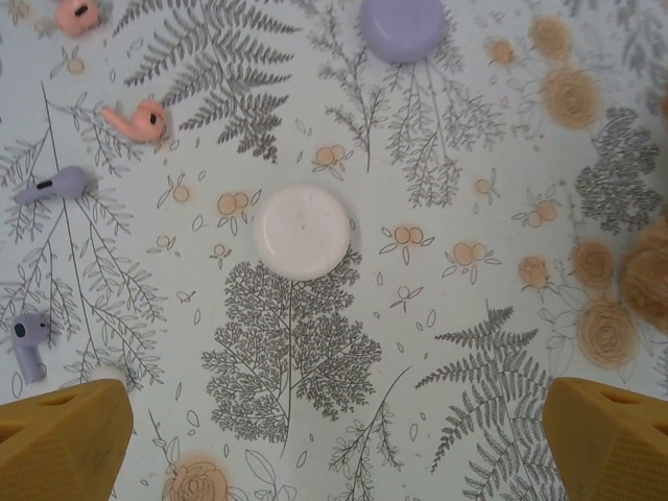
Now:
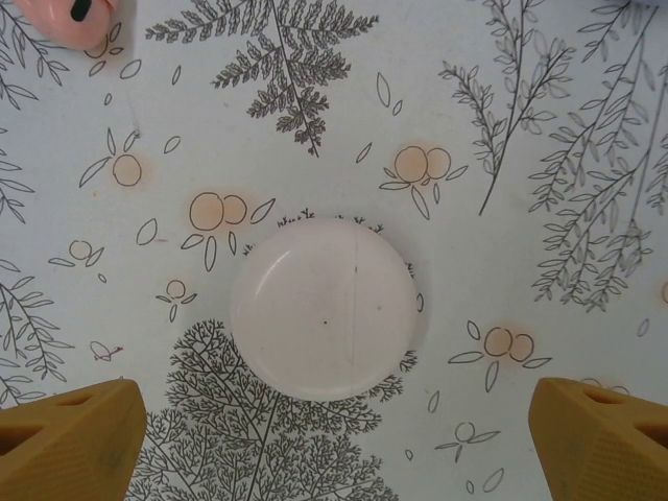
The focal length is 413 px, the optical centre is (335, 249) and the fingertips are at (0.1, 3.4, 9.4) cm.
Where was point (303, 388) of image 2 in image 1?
[303, 270]
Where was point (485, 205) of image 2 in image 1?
[369, 166]
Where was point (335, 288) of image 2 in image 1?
[302, 209]
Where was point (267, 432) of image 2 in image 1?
[290, 322]
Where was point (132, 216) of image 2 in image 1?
[187, 216]
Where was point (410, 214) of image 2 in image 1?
[332, 180]
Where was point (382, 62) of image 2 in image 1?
[296, 113]
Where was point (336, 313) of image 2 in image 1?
[306, 221]
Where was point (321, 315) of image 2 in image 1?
[300, 224]
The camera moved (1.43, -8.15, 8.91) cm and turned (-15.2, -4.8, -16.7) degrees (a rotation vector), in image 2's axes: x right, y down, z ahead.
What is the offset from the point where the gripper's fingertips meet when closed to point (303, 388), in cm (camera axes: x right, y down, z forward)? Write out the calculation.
Match in image 1: (303, 270)
Lens distortion: small
Corrected for the turn = (303, 270) rotated by (15.2, 4.8, 16.7) degrees = (348, 155)
Shift in y = 155 - 388 = -233 px
Pixels from centre = 155 - 249 = -94 px
Depth = (focal length · move down - pixels from centre · move ahead) / shift = (413 · (-8.15) - (-94) · 8.91) / (-233) = (-3365.95 - (-837.54)) / (-233) = -2528.41 / (-233) = 10.9 cm
Right of the camera = (x - centre x) · depth / focal length = (303 - 335) · 10.9 / 413 = -0.8 cm
Down from the camera = (y - centre y) · depth / focal length = (388 - 249) · 10.9 / 413 = 3.7 cm
From the fingertips = (right, down, depth) - fingertips = (-0.8, 3.7, 10.9) - (0.1, 3.4, 9.4) = (-0.9, 0.3, 1.5) cm
Between the fingers? maybe
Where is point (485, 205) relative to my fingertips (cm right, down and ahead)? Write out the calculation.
Match in image 1: (369, 166)
Lens distortion: small
Corrected for the turn = (369, 166) rotated by (15.2, 4.8, 16.7) degrees = (451, 63)
Shift in y = 63 - 205 = -142 px
Pixels from centre = 63 - 249 = -186 px
Depth = (focal length · move down - pixels from centre · move ahead) / shift = (413 · (-8.15) - (-186) · 8.91) / (-142) = (-3365.95 - (-1657.26)) / (-142) = -1708.69 / (-142) = 12.0 cm
Right of the camera = (x - centre x) · depth / focal length = (485 - 335) · 12.0 / 413 = 4.4 cm
Down from the camera = (y - centre y) · depth / focal length = (205 - 249) · 12.0 / 413 = -1.3 cm
From the fingertips = (right, down, depth) - fingertips = (4.4, -1.3, 12.0) - (0.1, 3.4, 9.4) = (4.3, -4.7, 2.6) cm
Between the fingers? no
